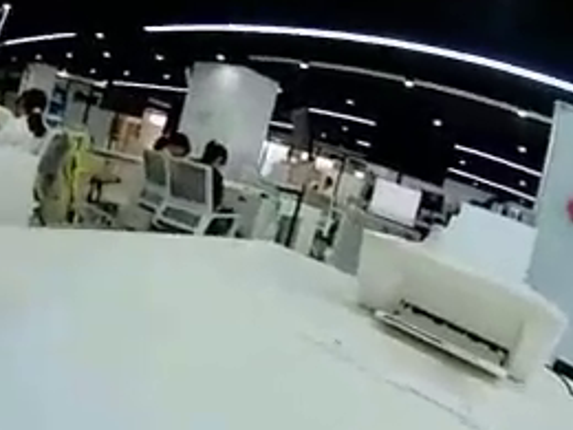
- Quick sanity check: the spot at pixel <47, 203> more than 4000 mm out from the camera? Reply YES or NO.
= NO.
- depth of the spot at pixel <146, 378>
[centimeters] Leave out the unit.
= 35.5
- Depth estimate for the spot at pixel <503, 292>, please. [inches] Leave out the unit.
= 29.7
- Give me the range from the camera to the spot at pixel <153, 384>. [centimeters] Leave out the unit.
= 34.7
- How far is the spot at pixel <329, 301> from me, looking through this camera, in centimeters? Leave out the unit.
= 85.4
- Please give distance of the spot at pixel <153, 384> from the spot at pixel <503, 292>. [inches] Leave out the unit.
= 25.3
